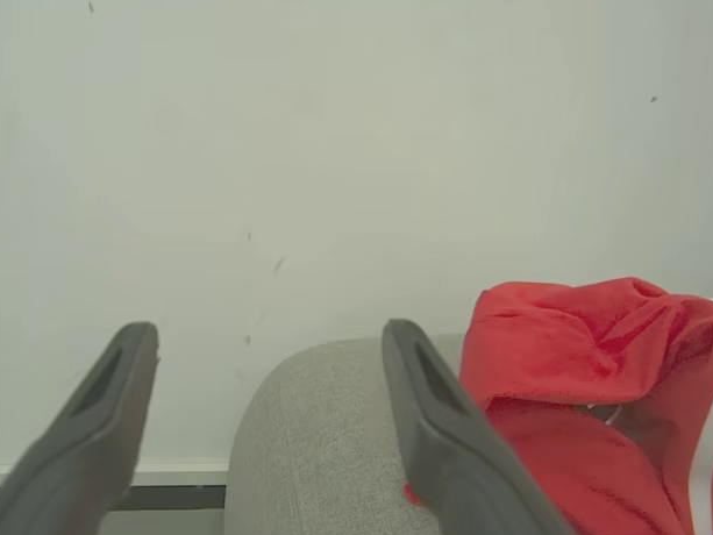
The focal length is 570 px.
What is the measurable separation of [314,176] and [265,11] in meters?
0.153

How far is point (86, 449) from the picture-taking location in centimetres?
7.6

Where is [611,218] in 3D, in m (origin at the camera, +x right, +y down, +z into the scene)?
(0.271, -0.052, 0.651)

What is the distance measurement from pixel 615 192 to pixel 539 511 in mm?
632

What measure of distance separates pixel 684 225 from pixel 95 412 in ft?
2.332

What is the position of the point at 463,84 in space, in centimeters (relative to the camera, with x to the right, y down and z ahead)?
(10.0, -17.4, 57.5)

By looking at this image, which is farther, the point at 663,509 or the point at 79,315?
the point at 79,315

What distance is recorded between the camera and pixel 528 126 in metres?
0.601

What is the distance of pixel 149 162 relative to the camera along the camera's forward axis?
0.545 metres

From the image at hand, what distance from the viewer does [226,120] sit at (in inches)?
21.51

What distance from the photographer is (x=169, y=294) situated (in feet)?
1.942

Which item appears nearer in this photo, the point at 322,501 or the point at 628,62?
the point at 322,501

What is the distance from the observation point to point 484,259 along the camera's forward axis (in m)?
0.643

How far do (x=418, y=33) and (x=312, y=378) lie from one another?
0.332 metres

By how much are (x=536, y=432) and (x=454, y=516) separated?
0.203m

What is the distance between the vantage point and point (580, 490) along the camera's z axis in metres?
0.261

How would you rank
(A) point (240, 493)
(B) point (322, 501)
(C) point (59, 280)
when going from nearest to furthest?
1. (B) point (322, 501)
2. (A) point (240, 493)
3. (C) point (59, 280)

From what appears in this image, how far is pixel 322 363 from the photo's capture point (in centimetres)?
46.1

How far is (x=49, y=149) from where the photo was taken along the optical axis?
524 mm

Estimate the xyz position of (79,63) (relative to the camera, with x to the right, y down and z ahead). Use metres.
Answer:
(-0.249, -0.185, 0.507)

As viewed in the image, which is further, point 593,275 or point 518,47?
point 593,275

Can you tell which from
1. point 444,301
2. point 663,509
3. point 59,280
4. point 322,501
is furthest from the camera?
point 444,301

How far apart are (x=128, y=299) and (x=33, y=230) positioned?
0.378 ft
